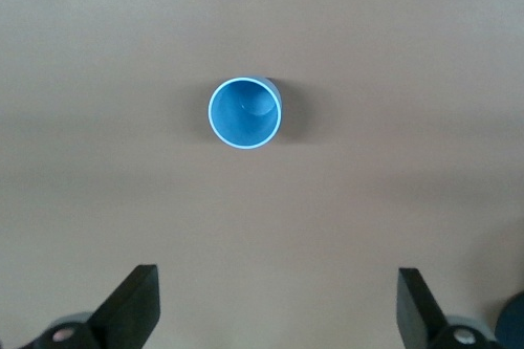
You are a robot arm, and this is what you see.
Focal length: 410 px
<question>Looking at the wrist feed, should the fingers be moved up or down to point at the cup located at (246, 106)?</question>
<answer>Move up in the image.</answer>
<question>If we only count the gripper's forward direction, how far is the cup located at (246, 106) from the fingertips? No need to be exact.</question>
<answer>38 centimeters along the approach axis.</answer>
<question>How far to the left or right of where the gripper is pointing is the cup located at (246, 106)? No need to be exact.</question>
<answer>Approximately 7 centimeters left.</answer>
